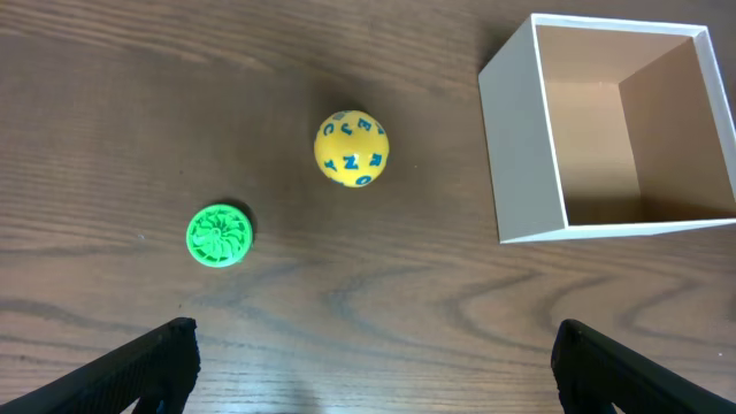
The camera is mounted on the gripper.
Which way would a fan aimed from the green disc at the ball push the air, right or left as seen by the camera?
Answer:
right
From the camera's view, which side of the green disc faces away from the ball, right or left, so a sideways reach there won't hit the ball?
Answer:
left
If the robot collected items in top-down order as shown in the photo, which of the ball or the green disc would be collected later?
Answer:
the green disc
